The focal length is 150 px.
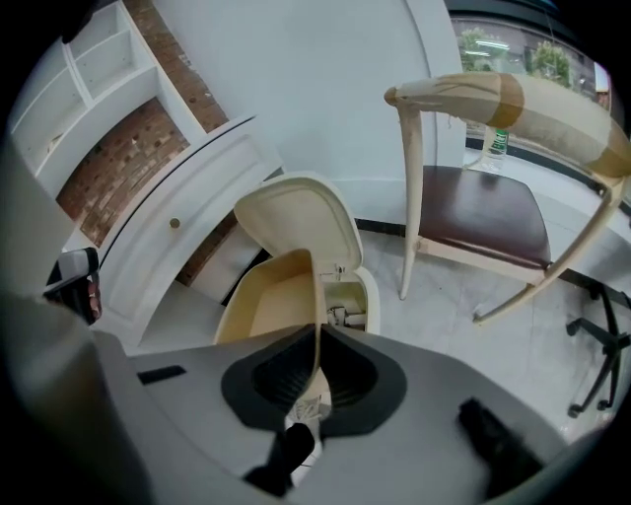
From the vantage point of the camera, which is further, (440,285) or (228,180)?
(440,285)

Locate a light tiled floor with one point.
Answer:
(464, 324)

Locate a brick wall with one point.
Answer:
(114, 153)

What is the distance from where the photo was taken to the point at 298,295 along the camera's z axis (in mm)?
177

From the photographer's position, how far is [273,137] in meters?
0.70

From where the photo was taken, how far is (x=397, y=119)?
1.190 ft

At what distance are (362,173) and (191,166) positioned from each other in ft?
2.04

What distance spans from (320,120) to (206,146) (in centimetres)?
49.3

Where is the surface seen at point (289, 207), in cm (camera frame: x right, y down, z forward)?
(-3.8, -5.7, 19.6)

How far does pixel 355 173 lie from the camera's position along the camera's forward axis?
0.63 meters

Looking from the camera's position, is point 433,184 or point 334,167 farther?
point 334,167

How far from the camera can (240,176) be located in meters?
0.30

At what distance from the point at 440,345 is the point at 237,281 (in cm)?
120.2

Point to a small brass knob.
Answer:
(175, 222)

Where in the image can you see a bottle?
(498, 148)

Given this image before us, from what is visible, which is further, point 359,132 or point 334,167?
point 334,167

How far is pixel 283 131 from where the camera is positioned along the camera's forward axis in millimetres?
640

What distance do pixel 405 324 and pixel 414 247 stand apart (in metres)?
0.37

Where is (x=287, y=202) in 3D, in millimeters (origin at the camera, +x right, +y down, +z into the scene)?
(-40, -61, 188)

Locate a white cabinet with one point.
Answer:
(212,173)

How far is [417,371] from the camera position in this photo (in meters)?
0.04

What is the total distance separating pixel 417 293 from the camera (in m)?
0.53

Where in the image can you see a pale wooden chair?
[482,222]
